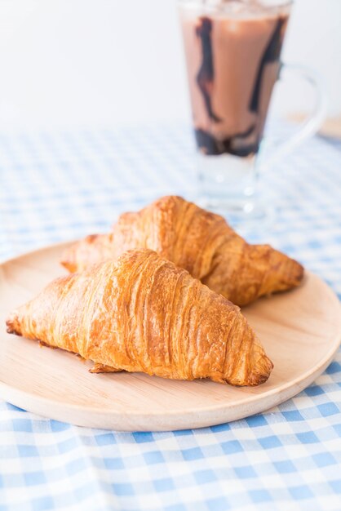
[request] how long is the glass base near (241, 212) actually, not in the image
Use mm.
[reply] 54 mm
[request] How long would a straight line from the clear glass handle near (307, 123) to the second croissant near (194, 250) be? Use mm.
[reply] 210 mm
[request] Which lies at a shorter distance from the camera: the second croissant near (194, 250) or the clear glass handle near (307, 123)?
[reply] the second croissant
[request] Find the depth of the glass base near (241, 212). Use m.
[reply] 0.752 m
